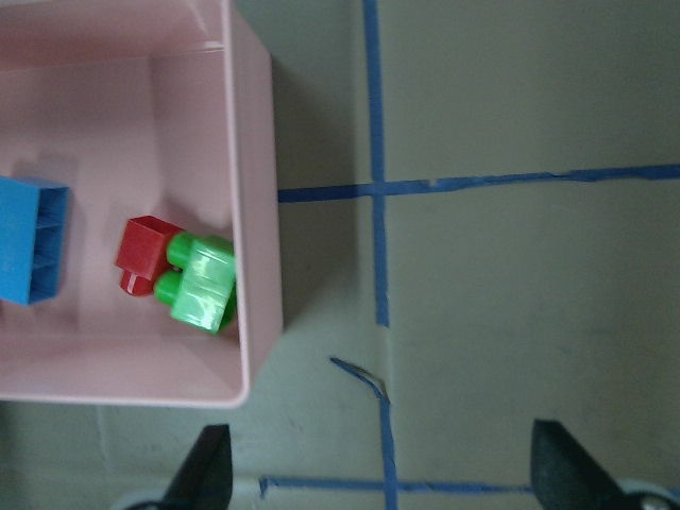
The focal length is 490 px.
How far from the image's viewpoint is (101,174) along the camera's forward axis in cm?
39.1

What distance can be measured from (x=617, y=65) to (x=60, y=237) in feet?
1.408

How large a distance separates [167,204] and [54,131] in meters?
0.110

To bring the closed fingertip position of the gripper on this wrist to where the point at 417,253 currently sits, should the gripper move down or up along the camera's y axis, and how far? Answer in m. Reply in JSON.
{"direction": "up", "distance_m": 0.059}

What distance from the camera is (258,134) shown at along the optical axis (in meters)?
0.321

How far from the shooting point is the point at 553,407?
36.5 cm

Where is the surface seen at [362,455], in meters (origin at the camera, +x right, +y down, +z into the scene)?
(0.017, 0.161, 0.396)

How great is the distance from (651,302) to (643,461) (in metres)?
0.121

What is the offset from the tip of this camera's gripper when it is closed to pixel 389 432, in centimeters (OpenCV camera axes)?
(2.5, 8.3, 22.9)

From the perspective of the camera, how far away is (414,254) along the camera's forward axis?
0.362 metres

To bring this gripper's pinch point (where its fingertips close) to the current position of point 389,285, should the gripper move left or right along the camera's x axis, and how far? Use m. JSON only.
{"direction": "right", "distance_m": 0.024}

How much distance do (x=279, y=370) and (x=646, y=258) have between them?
0.916 ft

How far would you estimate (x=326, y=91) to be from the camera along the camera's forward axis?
0.354m

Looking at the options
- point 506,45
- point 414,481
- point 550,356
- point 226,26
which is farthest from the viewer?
point 414,481

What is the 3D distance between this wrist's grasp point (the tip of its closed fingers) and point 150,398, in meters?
0.193

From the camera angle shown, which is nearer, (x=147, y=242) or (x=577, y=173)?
(x=577, y=173)

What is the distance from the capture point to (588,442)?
365 millimetres

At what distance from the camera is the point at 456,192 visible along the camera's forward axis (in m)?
0.350

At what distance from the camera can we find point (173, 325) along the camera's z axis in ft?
1.323

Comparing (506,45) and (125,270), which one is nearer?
(506,45)

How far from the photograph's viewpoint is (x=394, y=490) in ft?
1.303

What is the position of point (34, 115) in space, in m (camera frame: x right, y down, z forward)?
(-0.245, -0.112, 0.392)

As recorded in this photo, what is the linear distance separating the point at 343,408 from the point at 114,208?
0.795ft

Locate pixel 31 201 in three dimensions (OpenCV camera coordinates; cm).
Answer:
(-23.3, -4.0, 36.9)

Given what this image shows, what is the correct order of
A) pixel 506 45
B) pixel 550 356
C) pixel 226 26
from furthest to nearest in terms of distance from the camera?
pixel 550 356, pixel 506 45, pixel 226 26

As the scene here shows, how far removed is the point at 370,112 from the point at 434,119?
1.78 inches

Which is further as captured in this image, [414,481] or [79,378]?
[414,481]
